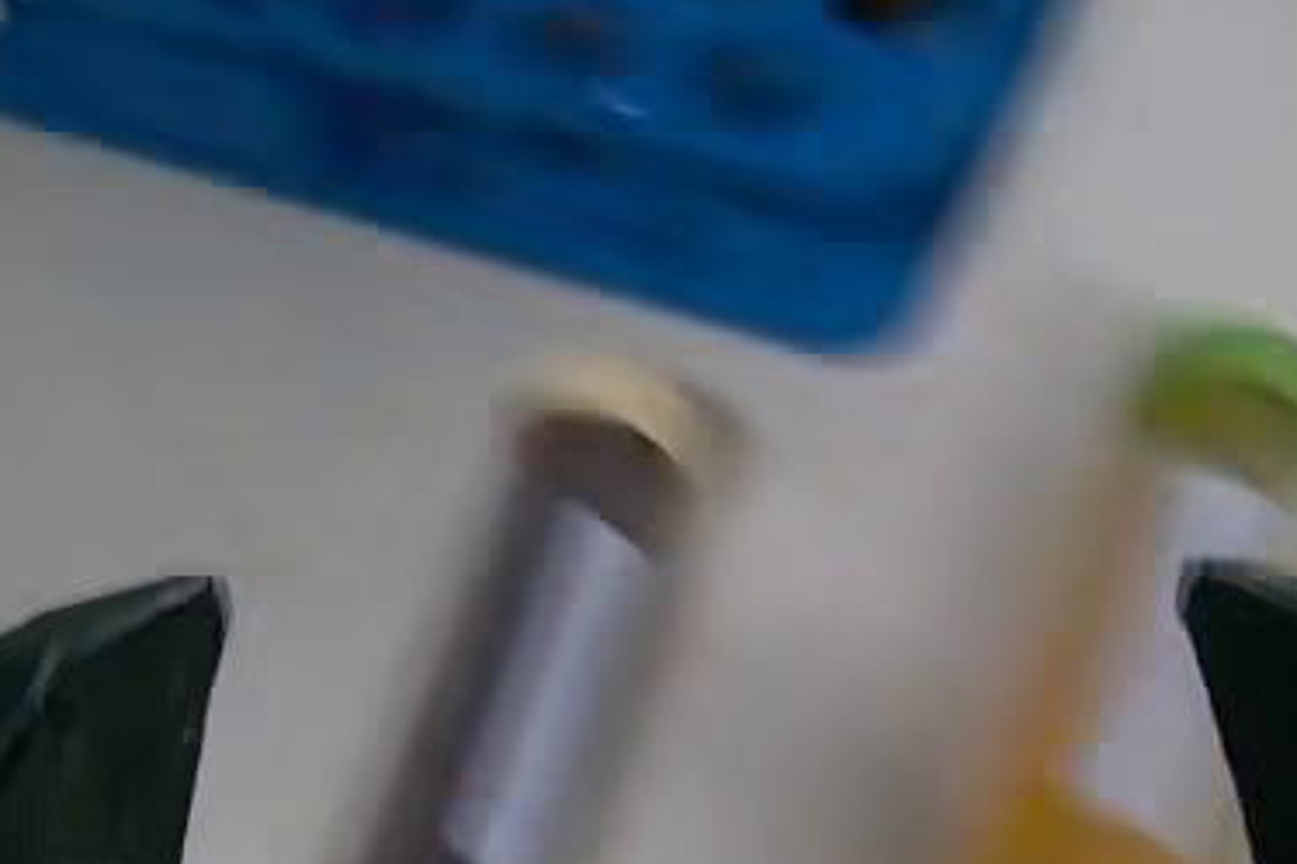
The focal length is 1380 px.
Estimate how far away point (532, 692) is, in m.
0.207
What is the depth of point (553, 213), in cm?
28.7
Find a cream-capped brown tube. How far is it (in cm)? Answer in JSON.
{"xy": [497, 796], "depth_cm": 19.9}
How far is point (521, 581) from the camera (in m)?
0.215
